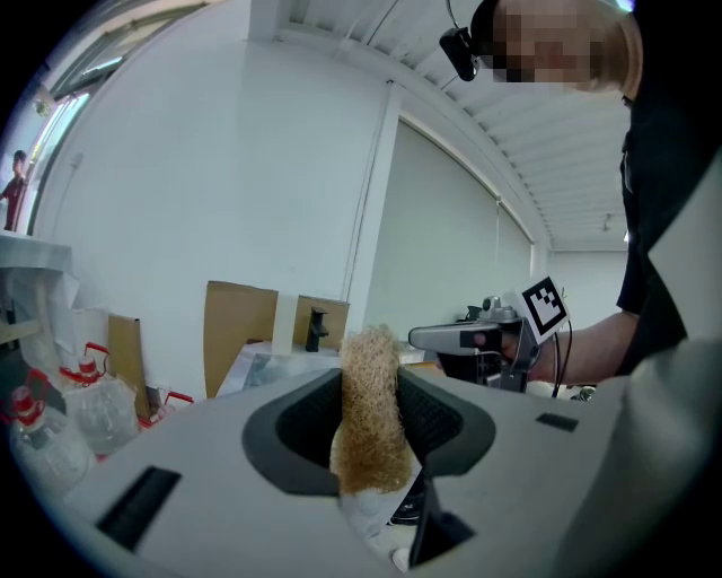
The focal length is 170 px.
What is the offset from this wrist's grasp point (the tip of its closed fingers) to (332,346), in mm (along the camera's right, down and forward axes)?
(-150, 219, 632)

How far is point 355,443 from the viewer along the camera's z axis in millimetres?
90

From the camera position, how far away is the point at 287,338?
0.538 meters

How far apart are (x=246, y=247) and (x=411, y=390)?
0.767 metres

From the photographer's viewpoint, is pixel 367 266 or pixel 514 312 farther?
pixel 367 266

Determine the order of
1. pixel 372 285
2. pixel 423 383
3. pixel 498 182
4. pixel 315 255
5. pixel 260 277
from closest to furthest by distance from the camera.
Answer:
pixel 423 383, pixel 260 277, pixel 315 255, pixel 372 285, pixel 498 182

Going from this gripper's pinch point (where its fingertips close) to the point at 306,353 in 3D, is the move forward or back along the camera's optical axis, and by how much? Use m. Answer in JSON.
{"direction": "forward", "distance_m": 0.479}

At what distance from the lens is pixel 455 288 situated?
142.7cm

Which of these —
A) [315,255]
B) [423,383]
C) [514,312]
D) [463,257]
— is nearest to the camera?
[423,383]

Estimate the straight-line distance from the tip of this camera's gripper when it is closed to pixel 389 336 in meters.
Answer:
0.021

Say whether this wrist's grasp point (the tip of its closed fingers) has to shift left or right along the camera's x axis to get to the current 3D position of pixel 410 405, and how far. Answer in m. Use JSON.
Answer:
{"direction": "right", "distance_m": 0.020}

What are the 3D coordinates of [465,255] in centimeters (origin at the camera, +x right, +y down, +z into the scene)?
(98.2, -29.7, 148.0)

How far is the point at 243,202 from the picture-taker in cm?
59.5

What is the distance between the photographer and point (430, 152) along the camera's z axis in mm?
1280

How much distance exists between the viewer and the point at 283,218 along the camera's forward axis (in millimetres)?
676

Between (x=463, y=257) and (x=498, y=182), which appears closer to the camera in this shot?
(x=463, y=257)

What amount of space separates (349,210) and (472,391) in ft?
2.819

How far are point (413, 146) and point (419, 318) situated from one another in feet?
4.827

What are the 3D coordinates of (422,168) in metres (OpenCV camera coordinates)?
(0.501, -1.002, 1.231)

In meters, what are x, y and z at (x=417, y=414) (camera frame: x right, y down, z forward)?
(0.030, 0.071, 0.079)

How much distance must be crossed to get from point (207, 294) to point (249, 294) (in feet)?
0.590

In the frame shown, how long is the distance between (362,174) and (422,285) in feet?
2.841

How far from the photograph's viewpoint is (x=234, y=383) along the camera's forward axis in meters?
0.306

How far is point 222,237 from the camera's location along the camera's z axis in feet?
1.862

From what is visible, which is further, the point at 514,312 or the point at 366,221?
the point at 366,221

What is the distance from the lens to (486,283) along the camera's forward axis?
1.682 metres

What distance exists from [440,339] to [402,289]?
1.014 metres
